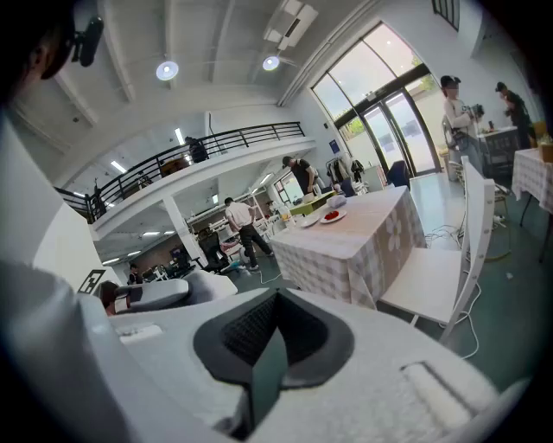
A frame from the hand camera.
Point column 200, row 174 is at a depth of 296.6 centimetres.
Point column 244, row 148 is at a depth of 343.6 centimetres.
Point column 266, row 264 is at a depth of 246.8 centimetres.
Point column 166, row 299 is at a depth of 11.3 centimetres.
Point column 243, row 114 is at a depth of 381.9 centimetres.
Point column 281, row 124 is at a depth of 420.6 centimetres.
